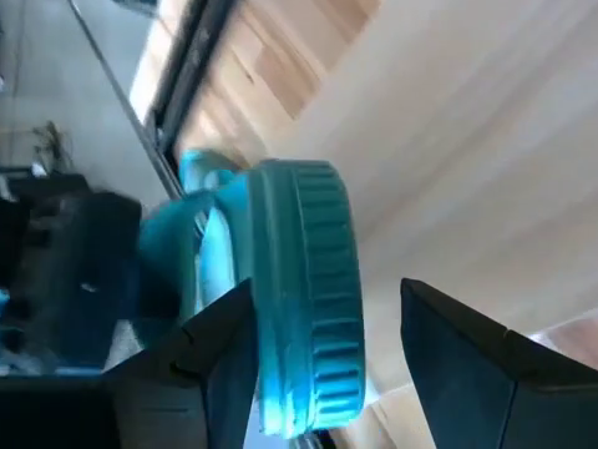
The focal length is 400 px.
Q: How far back from the lens is the spot at pixel 521,124? Answer in cm. Roughly is fine.
A: 19 cm
Q: How far back from the lens is the spot at pixel 515,165? Answer in cm. Roughly is fine.
A: 20 cm
Q: How far back from the lens is the spot at pixel 278,79? Answer in cm. Roughly is fine.
A: 51 cm
